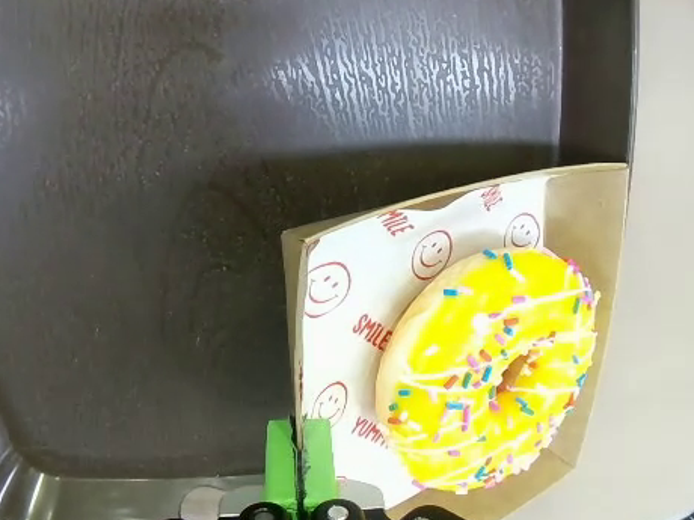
Q: From the surface at x=518, y=499, how far is the surface at x=53, y=5? Report lengths in millimeters.
A: 272
Q: Can you tell me whether the surface at x=518, y=499 or the surface at x=53, y=5 is closer to the camera?
A: surface at x=53, y=5
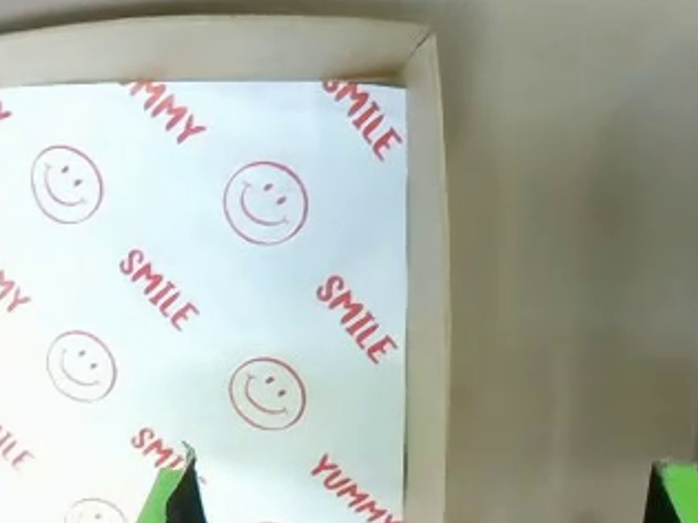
Q: From the empty box seen at x=430, y=357, how far is the surface at x=209, y=43? Report lengths in millimeters.
A: 77
